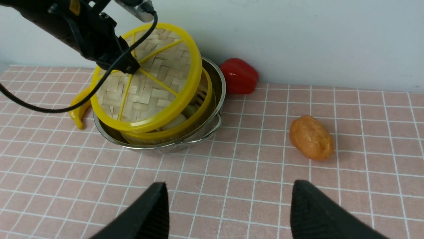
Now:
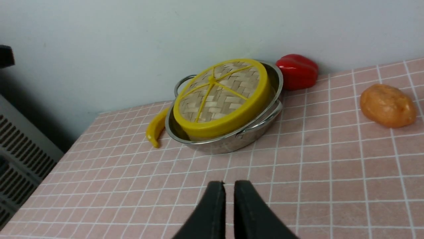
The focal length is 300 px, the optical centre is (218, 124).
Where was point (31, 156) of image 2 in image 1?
out of view
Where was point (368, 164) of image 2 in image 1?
[286, 189]
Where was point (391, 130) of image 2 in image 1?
[309, 160]
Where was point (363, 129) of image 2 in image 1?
[287, 153]
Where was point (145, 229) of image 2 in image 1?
[63, 225]
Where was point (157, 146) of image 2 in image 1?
[81, 127]
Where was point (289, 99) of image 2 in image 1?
[227, 102]
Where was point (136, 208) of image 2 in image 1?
[54, 198]
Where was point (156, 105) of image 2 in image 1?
[82, 72]
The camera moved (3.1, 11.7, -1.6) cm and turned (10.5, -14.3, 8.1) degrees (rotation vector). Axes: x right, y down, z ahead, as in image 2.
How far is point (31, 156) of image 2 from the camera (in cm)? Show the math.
In image 1: out of view, so can't triangulate
Depth by eye ≈ 111.9 cm
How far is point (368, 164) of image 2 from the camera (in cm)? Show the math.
In image 1: (286, 189)
Lens distortion: small
Corrected for the turn = (286, 189) rotated by (-10.5, 14.3, -8.1) degrees = (393, 242)
Disparity in y = 242 − 164 = 78 px
Pixels from centre = 242 − 124 = 118 px
Depth = (focal length × move down − pixels from centre × move ahead) ÷ disparity = (300 × 11.7 − 118 × (-1.6)) ÷ 78 = (3510 − (-188.8)) ÷ 78 = 3698.8 ÷ 78 = 47.4 cm
